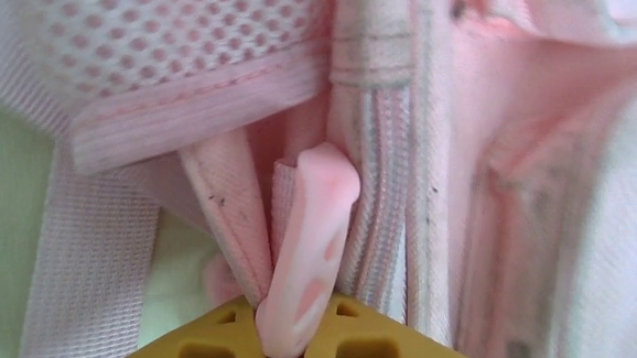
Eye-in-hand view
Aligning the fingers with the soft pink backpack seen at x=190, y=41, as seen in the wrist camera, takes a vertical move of 5.9 cm up.
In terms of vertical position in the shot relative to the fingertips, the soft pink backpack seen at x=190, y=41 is further up.
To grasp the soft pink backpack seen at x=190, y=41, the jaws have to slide left.
